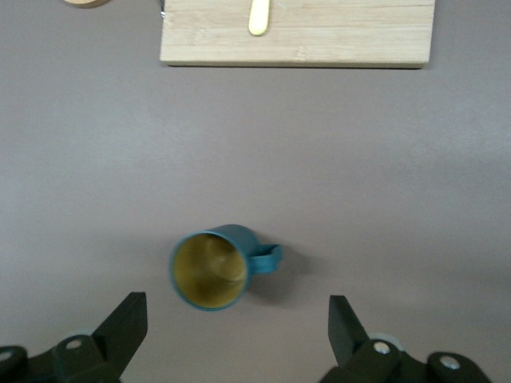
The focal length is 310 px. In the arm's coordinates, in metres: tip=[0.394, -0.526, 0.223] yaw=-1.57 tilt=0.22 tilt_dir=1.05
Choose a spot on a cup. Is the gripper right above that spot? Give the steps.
Cup: pixel (215, 261)
Spot straight below the gripper: (279, 255)
Error right in the image ≈ -0.085 m
Error up in the image ≈ -0.016 m
Image right, in the arm's axes = (cos(yaw), sin(yaw)) = (cos(-1.57), sin(-1.57)) = (0.001, -1.000)
Image up, in the arm's axes = (-sin(yaw), cos(yaw)) = (1.000, 0.001)
Move = error right * image right + error up * image up = -0.085 * (0.001, -1.000) + (-0.016) * (1.000, 0.001) = (-0.016, 0.085) m
Target = tip + move = (0.394, -0.526) + (-0.016, 0.085) = (0.378, -0.441) m
Length of the move = sqrt((-0.016)^2 + 0.085^2) = 0.086 m
Lined up (within 0.02 m)? 0.086 >= 0.02, so no
